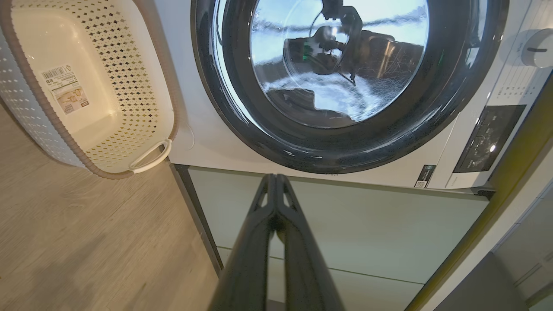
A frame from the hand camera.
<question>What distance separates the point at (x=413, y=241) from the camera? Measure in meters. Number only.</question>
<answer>0.556</answer>
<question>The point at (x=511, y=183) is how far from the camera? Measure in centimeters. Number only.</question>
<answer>40.2</answer>
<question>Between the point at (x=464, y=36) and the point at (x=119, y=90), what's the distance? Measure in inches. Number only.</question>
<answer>25.3</answer>
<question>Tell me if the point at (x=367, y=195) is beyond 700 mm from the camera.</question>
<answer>No</answer>
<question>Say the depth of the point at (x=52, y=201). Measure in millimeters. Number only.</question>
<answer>363</answer>
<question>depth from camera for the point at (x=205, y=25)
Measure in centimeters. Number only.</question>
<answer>36.0</answer>
